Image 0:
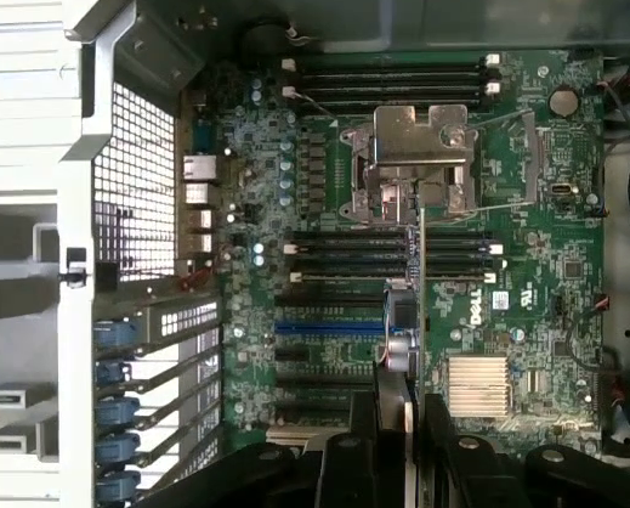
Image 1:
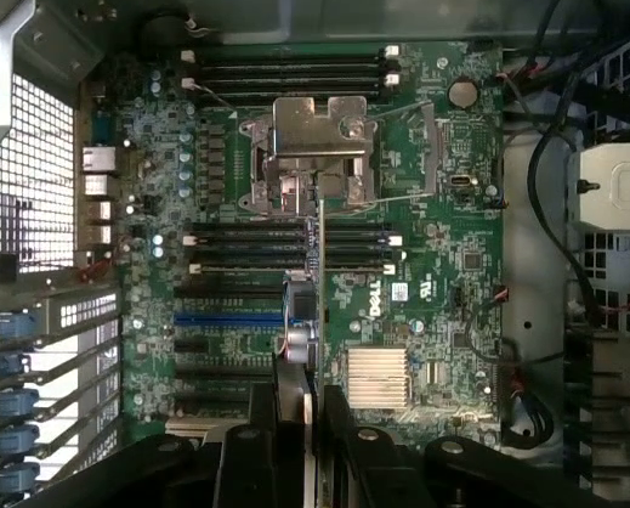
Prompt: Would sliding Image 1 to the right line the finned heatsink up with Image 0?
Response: Yes.

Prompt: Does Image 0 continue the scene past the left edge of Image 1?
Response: Yes.

